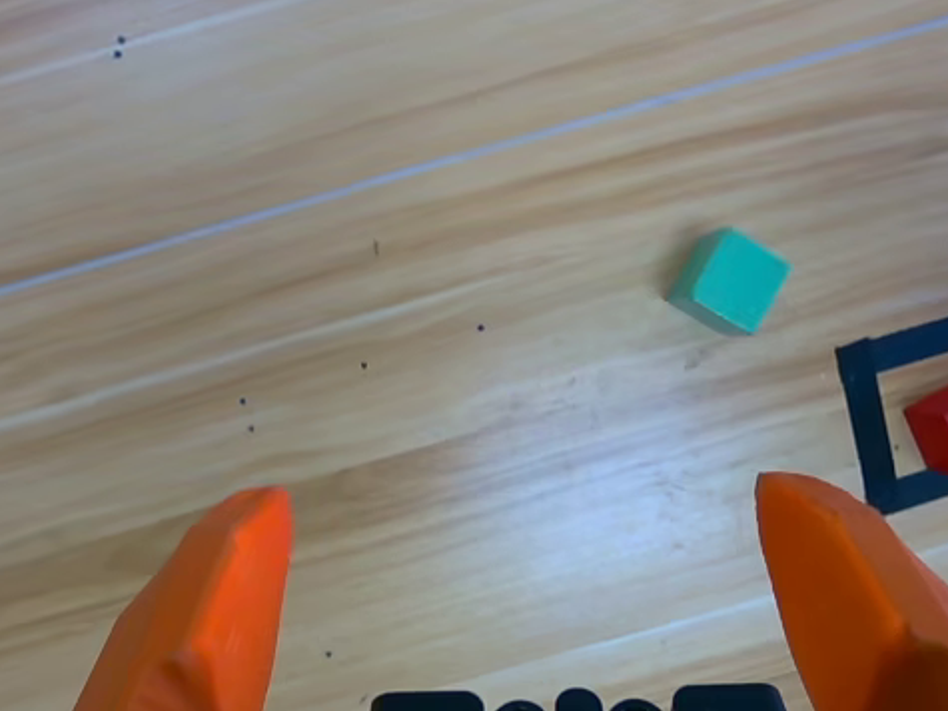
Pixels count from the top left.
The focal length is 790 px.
the green cube measured width	4.7 cm
the green cube distance from lens	39.1 cm
